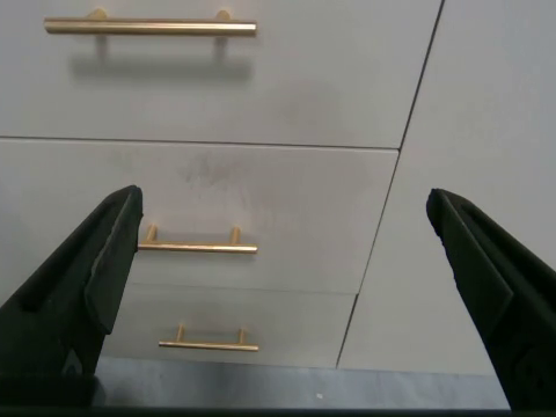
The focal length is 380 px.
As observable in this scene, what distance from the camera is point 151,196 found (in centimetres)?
42.0

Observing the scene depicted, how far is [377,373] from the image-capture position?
763mm

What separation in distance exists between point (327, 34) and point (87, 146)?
0.250 metres

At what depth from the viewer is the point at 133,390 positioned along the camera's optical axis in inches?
28.84

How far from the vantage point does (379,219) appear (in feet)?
1.511

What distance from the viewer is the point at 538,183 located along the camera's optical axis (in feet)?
1.420

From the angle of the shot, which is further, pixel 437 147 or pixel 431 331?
pixel 431 331

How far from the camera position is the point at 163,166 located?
392mm

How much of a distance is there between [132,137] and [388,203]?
28.6 cm

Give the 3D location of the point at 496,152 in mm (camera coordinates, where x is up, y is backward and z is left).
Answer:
(58, -400, -222)

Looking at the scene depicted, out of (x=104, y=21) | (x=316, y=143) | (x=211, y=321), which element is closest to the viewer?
(x=104, y=21)

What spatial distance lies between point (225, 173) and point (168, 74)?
0.385 feet

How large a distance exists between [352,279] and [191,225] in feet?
0.774

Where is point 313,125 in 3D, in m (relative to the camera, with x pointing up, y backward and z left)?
(0.079, -0.366, -0.032)

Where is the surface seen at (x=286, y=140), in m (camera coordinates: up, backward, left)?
(0.067, -0.376, -0.007)

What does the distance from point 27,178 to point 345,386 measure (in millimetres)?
649

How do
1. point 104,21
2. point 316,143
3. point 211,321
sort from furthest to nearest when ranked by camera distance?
point 211,321, point 316,143, point 104,21

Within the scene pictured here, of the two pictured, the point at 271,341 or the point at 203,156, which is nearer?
the point at 203,156

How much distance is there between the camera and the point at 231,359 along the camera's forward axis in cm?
73.2

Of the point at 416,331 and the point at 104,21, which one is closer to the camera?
the point at 104,21

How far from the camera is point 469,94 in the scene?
13.81 inches

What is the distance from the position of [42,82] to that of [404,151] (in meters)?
0.344

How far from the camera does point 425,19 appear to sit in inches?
11.84
